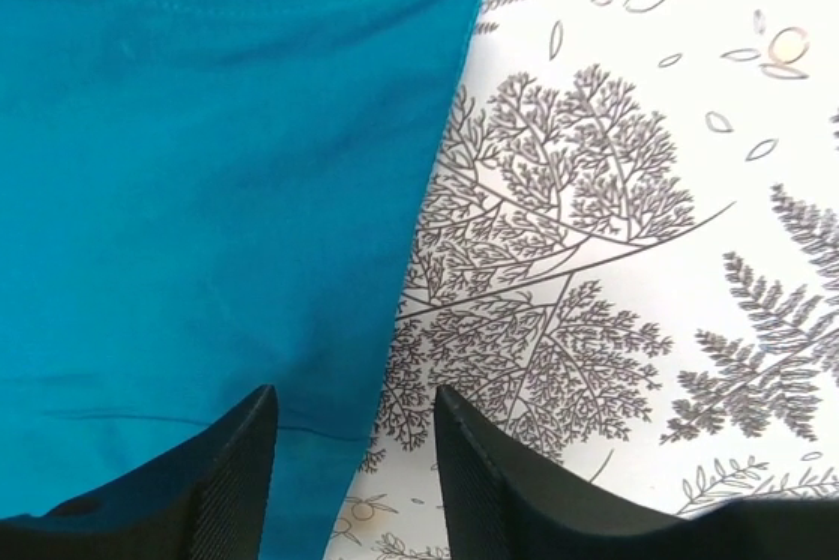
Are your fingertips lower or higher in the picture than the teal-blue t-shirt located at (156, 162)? Lower.
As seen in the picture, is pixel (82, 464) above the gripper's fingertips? No.
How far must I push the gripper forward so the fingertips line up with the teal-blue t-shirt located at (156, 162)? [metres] 0.041 m.
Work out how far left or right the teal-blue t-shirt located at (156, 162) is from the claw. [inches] Left 1.9 in.
